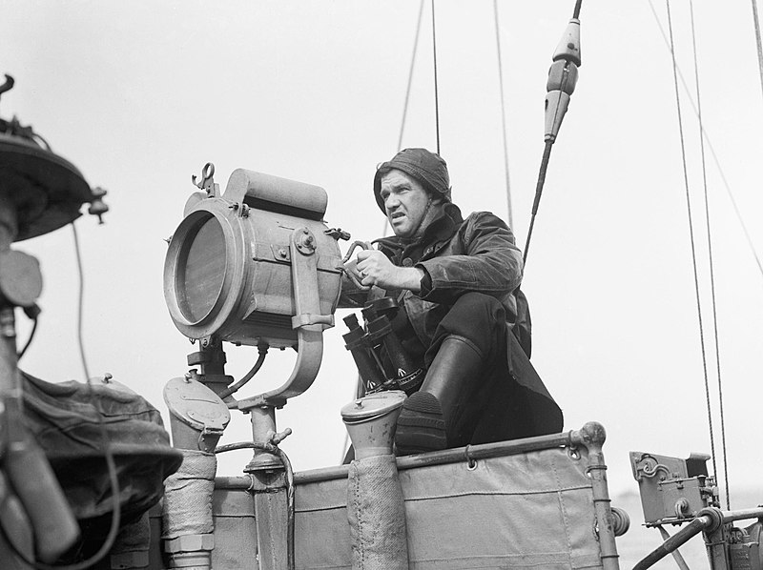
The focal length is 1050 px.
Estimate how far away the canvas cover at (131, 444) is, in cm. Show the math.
Edge pixels: (22, 372), (157, 501)
Actual size ≈ 28.7 cm
Size in the image = √((157 - 22)² + (501 - 372)²) = 187 px
Depth = focal length × actual size / size in the image = 1050 × 28.7 / 187 = 161.1 cm
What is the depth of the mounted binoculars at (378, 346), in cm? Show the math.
Edge pixels: (371, 301), (409, 395)
Actual size ≈ 28.3 cm
Size in the image = √((409 - 371)² + (395 - 301)²) = 101 px
Depth = focal length × actual size / size in the image = 1050 × 28.3 / 101 = 294.2 cm
